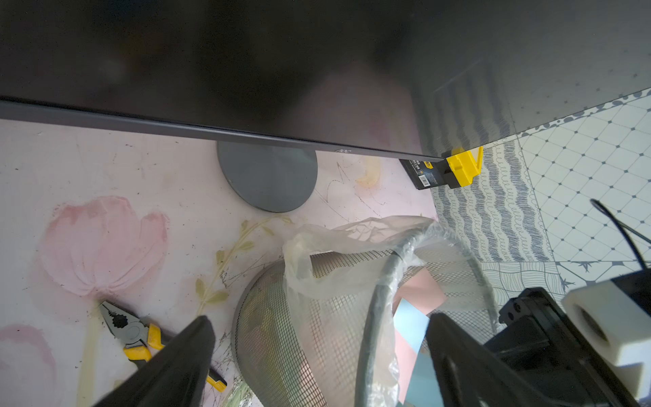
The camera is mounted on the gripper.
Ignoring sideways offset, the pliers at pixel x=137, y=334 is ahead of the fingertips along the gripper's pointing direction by 0.099 metres.
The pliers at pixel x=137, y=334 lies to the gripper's left.
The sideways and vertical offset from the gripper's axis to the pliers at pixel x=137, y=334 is 0.202 metres to the left and 0.151 metres down.
